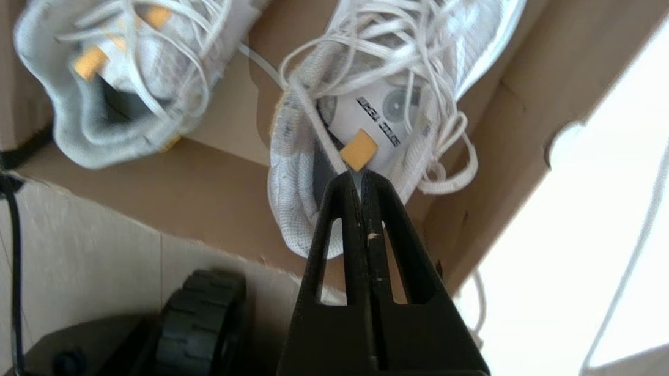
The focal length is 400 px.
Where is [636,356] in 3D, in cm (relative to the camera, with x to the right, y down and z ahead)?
(34.6, 19.3, 45.0)

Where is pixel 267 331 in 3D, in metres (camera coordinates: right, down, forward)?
(-0.083, 0.176, 0.476)

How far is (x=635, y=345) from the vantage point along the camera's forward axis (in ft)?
1.454

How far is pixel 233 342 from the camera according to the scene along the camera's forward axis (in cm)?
37.9

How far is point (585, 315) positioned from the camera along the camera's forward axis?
0.431 m

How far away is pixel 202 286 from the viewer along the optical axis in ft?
1.280

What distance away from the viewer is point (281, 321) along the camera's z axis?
468mm

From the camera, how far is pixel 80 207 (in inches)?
18.02

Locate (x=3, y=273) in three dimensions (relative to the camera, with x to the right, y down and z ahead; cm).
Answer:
(-46.5, 12.0, 53.3)

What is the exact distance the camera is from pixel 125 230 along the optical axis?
457 millimetres

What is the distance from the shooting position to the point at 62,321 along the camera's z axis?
1.724 feet

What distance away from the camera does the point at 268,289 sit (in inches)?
17.90
